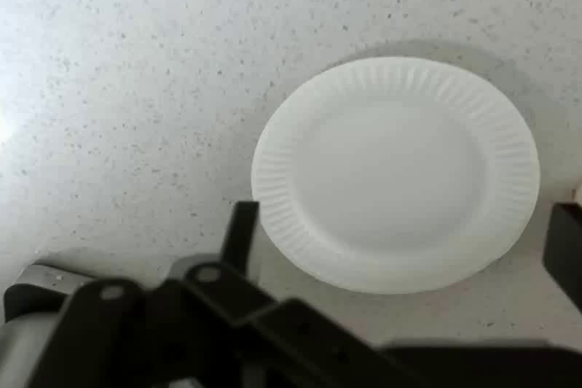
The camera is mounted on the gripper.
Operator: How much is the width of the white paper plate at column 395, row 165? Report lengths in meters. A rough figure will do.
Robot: Approximately 0.21 meters
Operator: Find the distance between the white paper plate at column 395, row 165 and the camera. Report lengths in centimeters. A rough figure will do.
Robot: Approximately 41 centimeters
